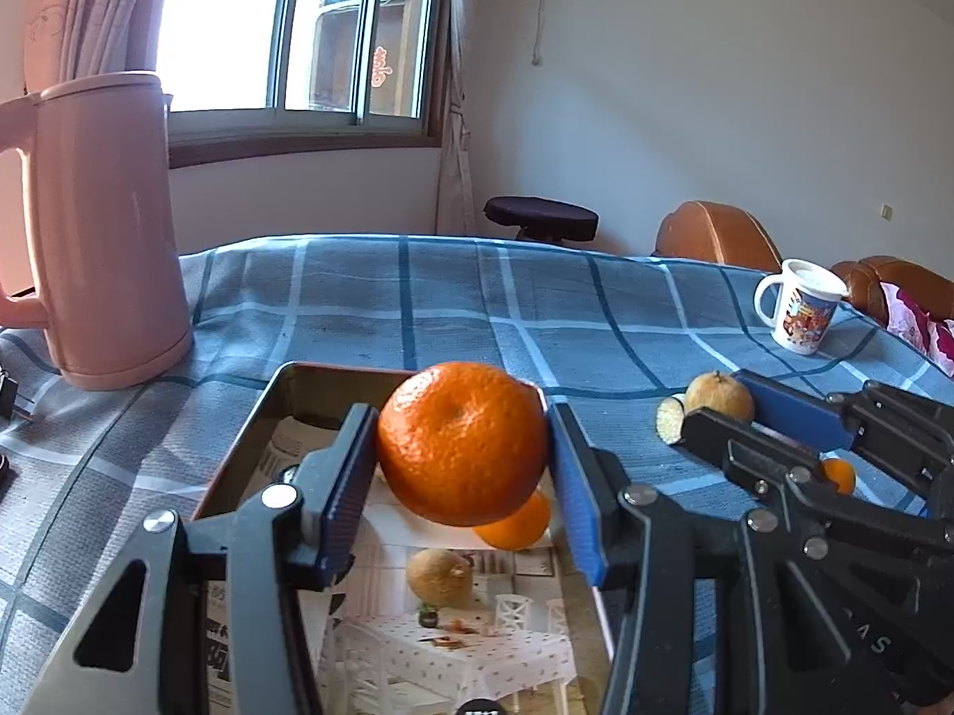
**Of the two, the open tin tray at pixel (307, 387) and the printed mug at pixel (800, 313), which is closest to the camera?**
The open tin tray, I think.

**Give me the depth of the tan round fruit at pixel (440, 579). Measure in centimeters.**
Around 14.1 cm.

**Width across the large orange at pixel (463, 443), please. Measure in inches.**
I'd estimate 1.7 in.

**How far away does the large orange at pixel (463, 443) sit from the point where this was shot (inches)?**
It's about 3.9 in away.

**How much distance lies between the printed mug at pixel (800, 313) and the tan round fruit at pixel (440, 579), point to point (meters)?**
Approximately 0.499 m.

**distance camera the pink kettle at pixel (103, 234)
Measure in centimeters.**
Roughly 21.9 cm.

